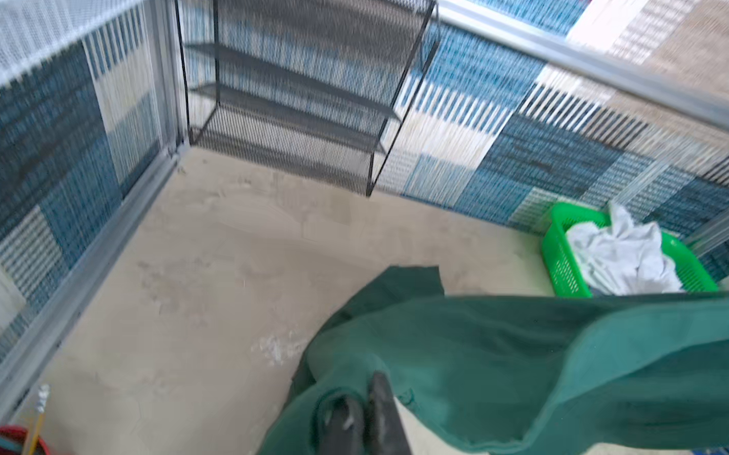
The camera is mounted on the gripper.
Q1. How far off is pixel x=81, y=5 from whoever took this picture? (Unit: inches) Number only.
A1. 10.7

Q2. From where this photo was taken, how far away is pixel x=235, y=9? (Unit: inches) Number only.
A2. 20.5

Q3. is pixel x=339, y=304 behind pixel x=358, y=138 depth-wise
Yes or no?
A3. No

